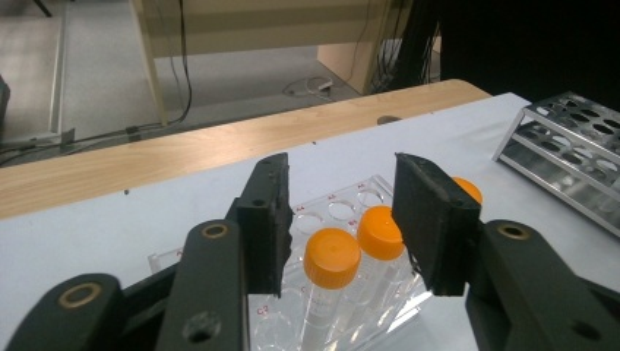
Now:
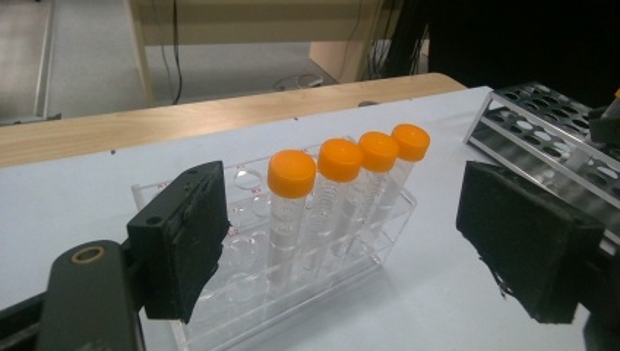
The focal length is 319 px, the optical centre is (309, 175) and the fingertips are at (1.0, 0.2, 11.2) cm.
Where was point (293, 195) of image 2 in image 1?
[334, 286]
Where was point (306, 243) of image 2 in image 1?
[342, 313]
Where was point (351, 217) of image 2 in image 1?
[391, 280]
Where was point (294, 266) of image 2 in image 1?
[330, 336]
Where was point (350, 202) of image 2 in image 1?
[391, 267]
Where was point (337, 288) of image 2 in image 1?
[373, 344]
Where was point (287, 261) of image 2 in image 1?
[322, 335]
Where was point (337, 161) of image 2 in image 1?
[380, 238]
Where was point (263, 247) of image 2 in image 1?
[297, 319]
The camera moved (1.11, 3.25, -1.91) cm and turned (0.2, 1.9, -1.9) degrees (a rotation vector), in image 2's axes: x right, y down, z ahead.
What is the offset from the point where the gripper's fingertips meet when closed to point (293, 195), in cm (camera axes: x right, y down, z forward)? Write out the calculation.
Match in image 1: (334, 286)
Lens distortion: small
With the camera's turn undone = (334, 286) rotated by (-0.2, -1.9, 1.9) degrees = (320, 288)
Parallax in y = 288 - 195 = 93 px
Pixels from centre = 288 - 175 = 113 px
Depth = (focal length * move down - pixels from centre * move ahead) / parallax = (319 * 3.25 - 113 * (-1.91)) / 93 = (1036.75 - (-215.83)) / 93 = 1252.58 / 93 = 13.5 cm
Right of the camera = (x - centre x) * depth / focal length = (293 - 309) * 13.5 / 319 = -0.7 cm
Down from the camera = (y - centre y) * depth / focal length = (195 - 175) * 13.5 / 319 = 0.8 cm
From the fingertips = (right, down, depth) - fingertips = (-0.7, 0.8, 13.5) - (1.0, 0.2, 11.2) = (-1.7, 0.6, 2.3) cm
Between the fingers? no
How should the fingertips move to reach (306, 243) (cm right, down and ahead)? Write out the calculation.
Match in image 1: (342, 313)
Lens distortion: small
With the camera's turn undone = (342, 313) rotated by (-0.2, -1.9, 1.9) degrees = (327, 315)
Parallax in y = 315 - 243 = 72 px
Pixels from centre = 315 - 175 = 140 px
Depth = (focal length * move down - pixels from centre * move ahead) / parallax = (319 * 3.25 - 140 * (-1.91)) / 72 = (1036.75 - (-267.4)) / 72 = 1304.15 / 72 = 18.1 cm
Right of the camera = (x - centre x) * depth / focal length = (306 - 309) * 18.1 / 319 = -0.2 cm
Down from the camera = (y - centre y) * depth / focal length = (243 - 175) * 18.1 / 319 = 3.9 cm
From the fingertips = (right, down, depth) - fingertips = (-0.2, 3.9, 18.1) - (1.0, 0.2, 11.2) = (-1.2, 3.7, 6.9) cm
Between the fingers? no
